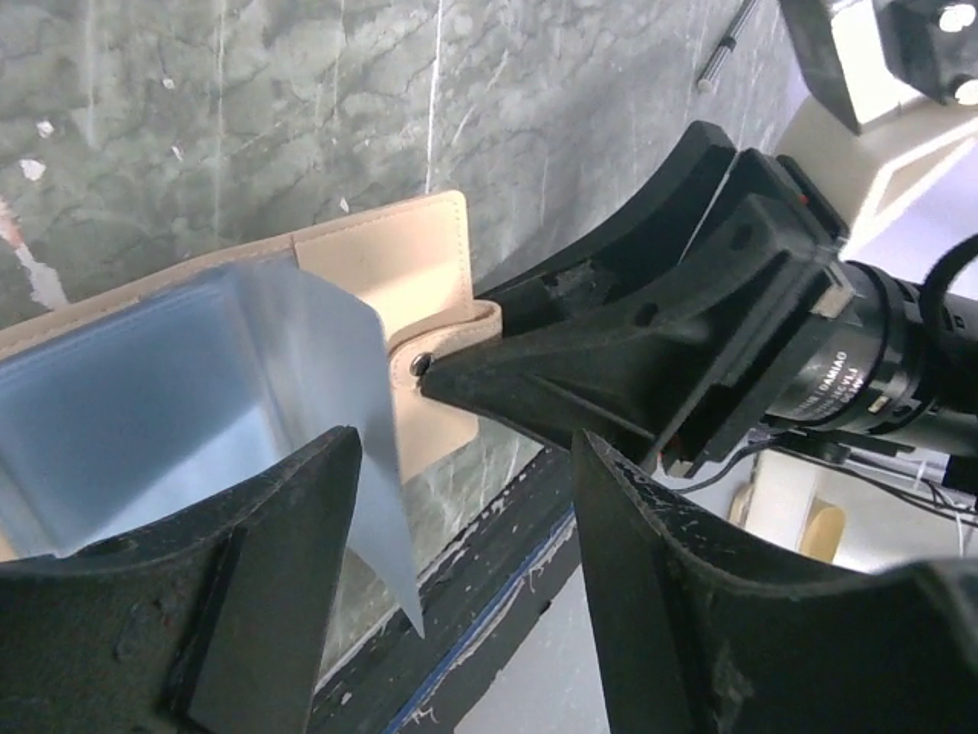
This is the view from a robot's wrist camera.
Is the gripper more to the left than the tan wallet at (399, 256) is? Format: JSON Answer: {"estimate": false}
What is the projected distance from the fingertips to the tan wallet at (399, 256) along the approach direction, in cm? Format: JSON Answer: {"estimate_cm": 6.6}
